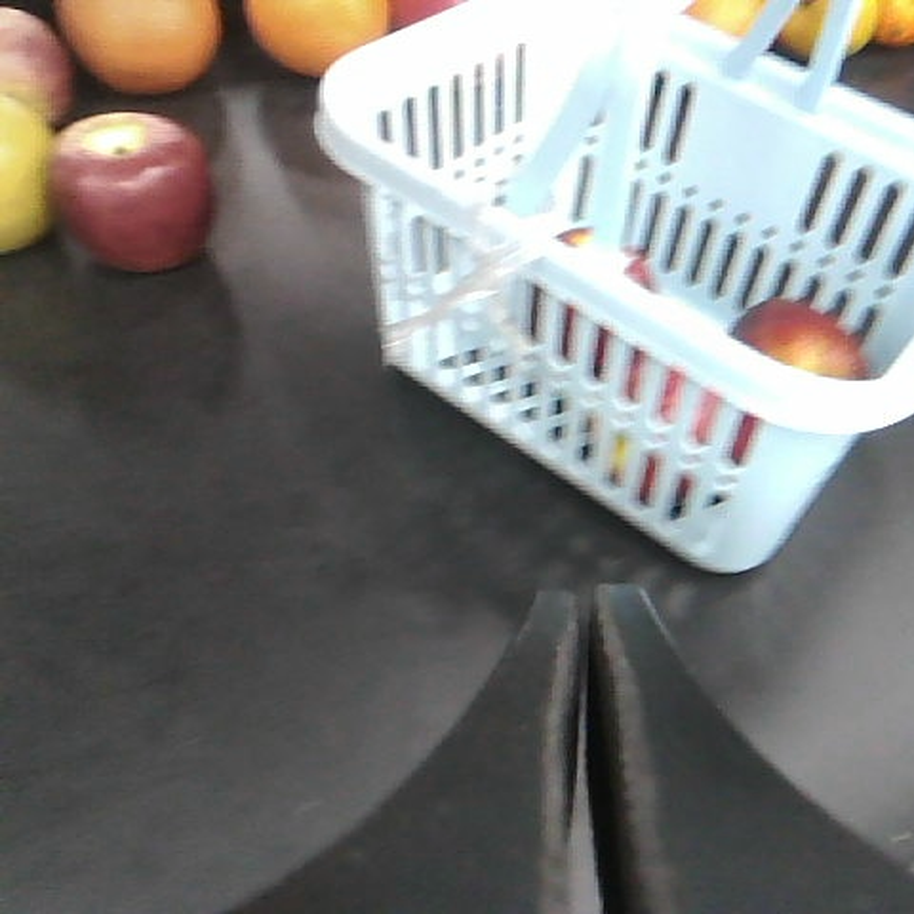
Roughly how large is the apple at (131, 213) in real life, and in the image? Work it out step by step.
Physical size ~ 8.4 cm
Edges: (131, 113), (131, 271)
Apparent size = 271 - 113 = 158 px
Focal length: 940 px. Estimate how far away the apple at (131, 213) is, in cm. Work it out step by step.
Depth = focal length * physical size / apparent size = 940 * 8.4 / 158 = 50.0 cm
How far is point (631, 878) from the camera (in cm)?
6.4
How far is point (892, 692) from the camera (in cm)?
41.2
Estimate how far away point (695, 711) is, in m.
0.086
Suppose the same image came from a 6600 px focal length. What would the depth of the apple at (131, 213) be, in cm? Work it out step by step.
Depth = focal length * physical size / apparent size = 6600 * 8.4 / 158 = 350.9 cm
